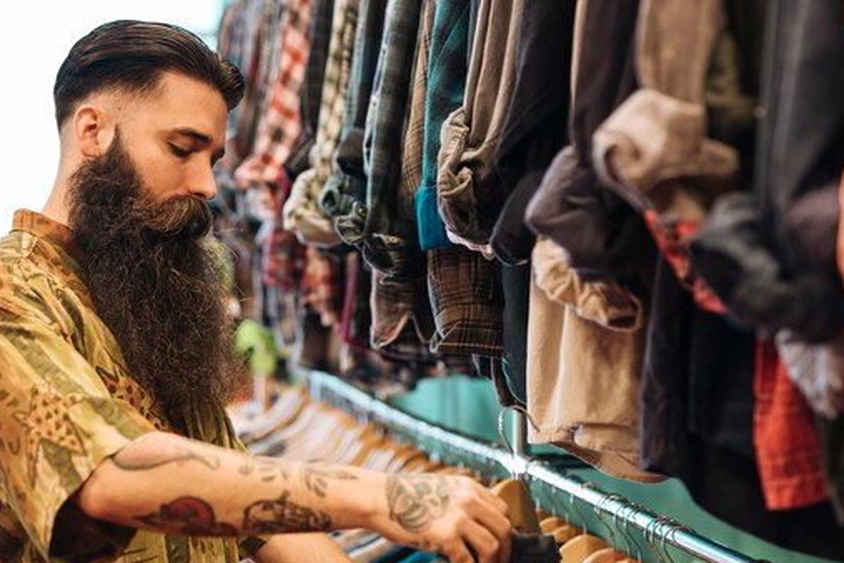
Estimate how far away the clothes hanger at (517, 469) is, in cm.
131.2
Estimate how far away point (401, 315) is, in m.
1.930
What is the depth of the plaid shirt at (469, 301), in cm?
161.0
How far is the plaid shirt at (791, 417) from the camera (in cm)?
96.1
